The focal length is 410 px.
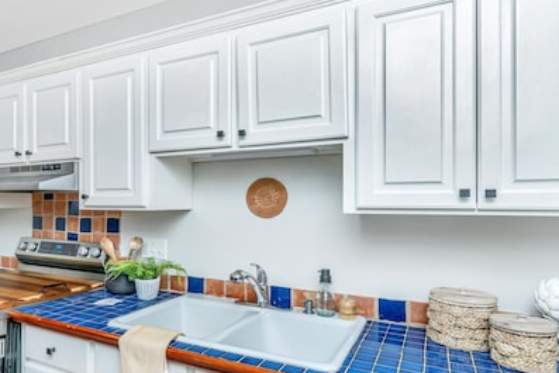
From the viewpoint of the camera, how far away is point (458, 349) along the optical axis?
1.43m

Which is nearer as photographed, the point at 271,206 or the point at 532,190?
the point at 532,190

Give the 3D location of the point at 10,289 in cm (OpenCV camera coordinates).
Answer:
(-141, 54, 189)

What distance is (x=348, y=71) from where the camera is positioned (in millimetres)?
1506

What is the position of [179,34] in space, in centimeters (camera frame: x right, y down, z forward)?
(-44, -65, 176)

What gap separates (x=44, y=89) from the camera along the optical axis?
2084 millimetres

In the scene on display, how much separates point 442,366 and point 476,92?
0.84 m

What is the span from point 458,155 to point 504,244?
46 cm

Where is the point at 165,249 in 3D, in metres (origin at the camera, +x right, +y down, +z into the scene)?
(-0.63, 0.35, 2.14)

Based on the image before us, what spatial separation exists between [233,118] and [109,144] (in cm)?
68

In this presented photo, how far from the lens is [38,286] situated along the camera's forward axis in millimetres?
2004

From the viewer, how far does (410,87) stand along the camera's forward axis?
4.69 ft

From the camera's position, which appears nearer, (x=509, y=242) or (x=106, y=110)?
(x=509, y=242)

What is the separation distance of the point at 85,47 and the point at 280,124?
167cm

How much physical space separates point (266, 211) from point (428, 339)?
84cm

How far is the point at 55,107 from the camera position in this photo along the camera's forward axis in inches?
80.4

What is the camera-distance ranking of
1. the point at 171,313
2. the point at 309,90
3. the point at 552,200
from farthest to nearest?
1. the point at 171,313
2. the point at 309,90
3. the point at 552,200

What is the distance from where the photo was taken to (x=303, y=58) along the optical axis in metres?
1.57

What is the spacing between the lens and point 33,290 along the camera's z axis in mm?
1885

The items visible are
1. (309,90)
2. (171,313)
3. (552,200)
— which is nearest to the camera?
(552,200)

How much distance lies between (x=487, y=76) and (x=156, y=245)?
165 centimetres

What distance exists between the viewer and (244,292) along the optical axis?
6.40ft
